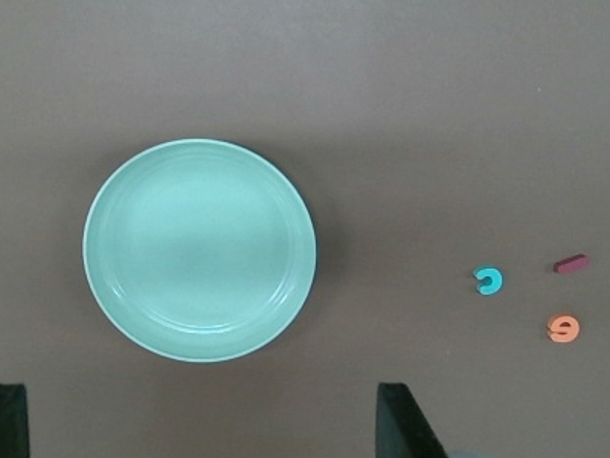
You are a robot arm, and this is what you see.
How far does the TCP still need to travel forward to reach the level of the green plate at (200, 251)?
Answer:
35.4 cm
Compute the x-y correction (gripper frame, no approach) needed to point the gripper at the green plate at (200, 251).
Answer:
left by 2.6 cm and down by 3.7 cm
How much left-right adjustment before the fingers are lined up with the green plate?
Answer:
left by 2.6 cm
